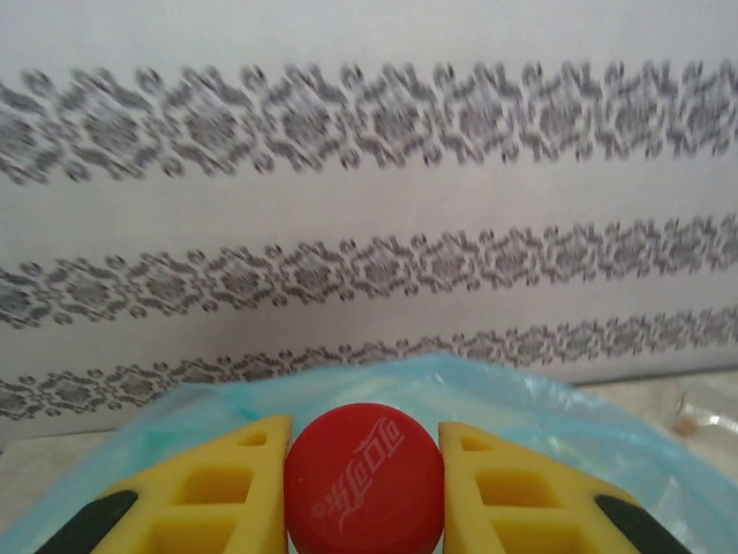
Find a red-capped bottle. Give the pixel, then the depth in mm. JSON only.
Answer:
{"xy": [363, 483], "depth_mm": 74}

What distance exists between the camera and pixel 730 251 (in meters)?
0.446

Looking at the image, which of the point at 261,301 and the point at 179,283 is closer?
the point at 179,283

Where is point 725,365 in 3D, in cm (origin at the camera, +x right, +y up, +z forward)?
(47.8, -11.1, 58.8)

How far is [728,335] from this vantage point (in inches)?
21.82

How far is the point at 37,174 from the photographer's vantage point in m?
0.289

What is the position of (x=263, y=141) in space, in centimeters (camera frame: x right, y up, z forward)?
(-6.4, 9.2, 29.8)

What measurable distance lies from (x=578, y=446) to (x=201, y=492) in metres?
0.512

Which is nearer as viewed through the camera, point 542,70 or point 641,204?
point 542,70

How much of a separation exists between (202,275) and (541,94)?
285mm

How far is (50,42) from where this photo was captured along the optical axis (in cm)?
24.1

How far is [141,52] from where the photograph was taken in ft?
0.824

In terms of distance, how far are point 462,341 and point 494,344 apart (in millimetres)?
39

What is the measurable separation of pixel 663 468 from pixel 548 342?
0.176m

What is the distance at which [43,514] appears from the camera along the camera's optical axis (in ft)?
1.386

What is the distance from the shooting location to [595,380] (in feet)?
1.856

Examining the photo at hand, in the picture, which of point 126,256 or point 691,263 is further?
point 691,263

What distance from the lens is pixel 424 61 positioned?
279 mm
